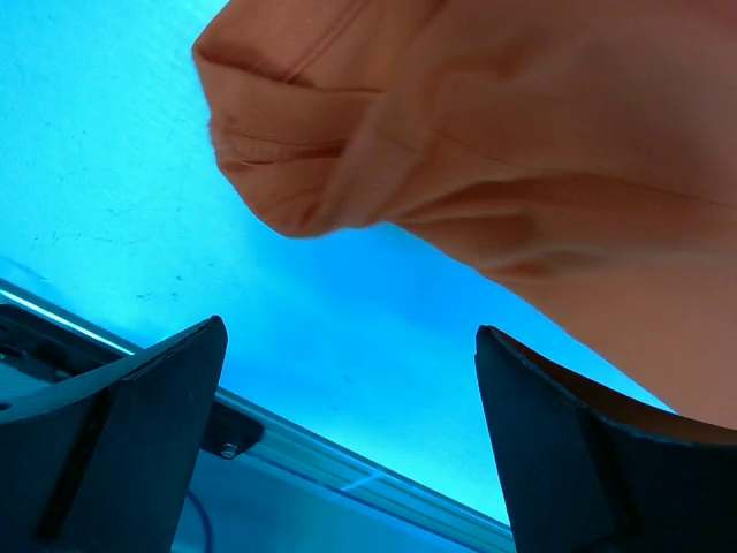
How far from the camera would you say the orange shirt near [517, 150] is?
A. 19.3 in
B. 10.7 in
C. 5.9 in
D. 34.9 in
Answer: C
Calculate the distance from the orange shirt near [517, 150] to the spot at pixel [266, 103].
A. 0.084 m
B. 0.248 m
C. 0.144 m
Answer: A
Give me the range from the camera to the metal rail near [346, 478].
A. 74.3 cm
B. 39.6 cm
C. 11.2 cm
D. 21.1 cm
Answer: B
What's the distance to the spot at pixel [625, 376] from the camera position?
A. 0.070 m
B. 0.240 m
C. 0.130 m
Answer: B
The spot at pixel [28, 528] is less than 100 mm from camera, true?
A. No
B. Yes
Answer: B
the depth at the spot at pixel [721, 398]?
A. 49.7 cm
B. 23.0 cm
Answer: B
